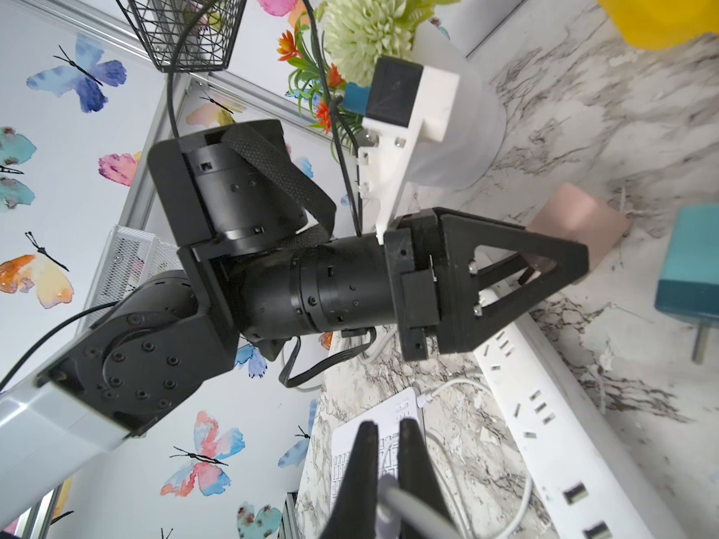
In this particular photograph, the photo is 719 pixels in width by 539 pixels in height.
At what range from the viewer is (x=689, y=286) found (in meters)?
0.112

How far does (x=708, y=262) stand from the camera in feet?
0.358

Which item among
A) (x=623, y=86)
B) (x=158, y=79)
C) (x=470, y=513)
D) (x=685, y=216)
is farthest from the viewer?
(x=158, y=79)

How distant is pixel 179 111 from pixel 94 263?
30.4 cm

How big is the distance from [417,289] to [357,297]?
33 millimetres

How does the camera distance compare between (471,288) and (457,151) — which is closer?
(471,288)

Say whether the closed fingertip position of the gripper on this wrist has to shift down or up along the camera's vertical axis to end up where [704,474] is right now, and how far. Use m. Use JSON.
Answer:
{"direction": "down", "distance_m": 0.029}

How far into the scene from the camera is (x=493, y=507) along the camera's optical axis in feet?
0.655

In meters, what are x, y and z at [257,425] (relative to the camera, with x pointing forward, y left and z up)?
(0.652, 0.210, -0.306)

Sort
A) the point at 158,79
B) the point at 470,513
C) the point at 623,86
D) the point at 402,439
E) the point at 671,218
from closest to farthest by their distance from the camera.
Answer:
1. the point at 402,439
2. the point at 671,218
3. the point at 623,86
4. the point at 470,513
5. the point at 158,79

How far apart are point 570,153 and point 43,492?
0.363 meters

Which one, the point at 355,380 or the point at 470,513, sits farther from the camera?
the point at 355,380

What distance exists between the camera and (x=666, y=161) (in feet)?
0.493

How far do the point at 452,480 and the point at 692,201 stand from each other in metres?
0.233

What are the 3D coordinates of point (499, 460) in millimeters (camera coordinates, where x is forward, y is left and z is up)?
(204, -98, -124)

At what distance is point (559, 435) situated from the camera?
0.147m

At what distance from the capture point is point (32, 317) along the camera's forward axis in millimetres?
558

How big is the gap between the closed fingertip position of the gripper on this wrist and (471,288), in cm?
7.4

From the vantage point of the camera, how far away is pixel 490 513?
0.201 meters

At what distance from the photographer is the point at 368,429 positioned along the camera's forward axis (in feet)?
0.295

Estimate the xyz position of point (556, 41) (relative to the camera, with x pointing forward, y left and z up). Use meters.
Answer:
(0.243, -0.167, 0.180)

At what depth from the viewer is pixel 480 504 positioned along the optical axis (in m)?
0.209

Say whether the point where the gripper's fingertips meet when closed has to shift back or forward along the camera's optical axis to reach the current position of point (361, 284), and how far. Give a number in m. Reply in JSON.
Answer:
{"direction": "forward", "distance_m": 0.055}

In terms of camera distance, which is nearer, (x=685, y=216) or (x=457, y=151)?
(x=685, y=216)

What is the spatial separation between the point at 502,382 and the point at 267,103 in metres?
0.660

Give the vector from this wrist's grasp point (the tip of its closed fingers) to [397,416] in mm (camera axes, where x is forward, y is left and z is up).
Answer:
(229, -35, -97)

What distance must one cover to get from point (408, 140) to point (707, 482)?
0.181 m
